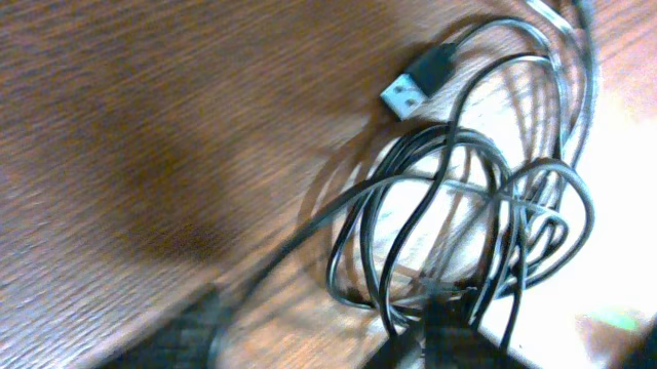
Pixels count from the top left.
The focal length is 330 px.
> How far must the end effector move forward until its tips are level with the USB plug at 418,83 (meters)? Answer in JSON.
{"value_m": 0.055}
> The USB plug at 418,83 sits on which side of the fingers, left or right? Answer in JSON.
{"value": "right"}
